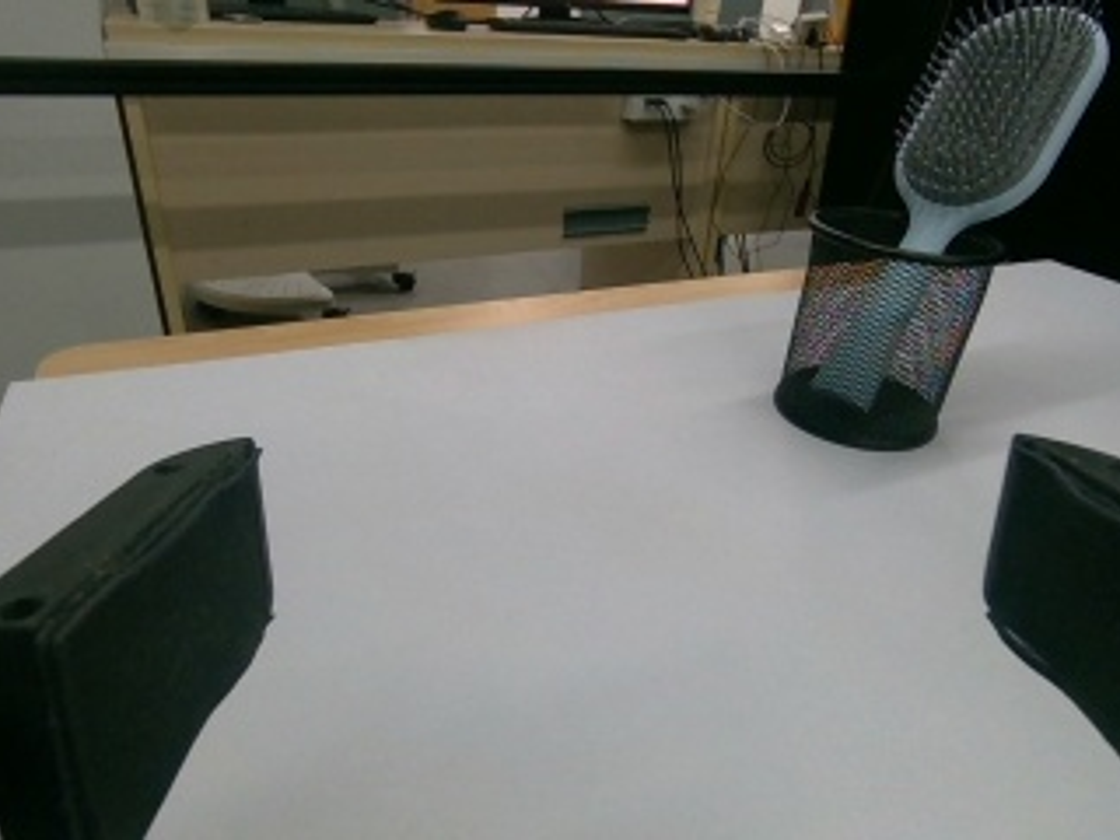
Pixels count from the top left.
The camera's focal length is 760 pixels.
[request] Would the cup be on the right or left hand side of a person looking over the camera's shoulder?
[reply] right
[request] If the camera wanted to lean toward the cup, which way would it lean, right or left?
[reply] right
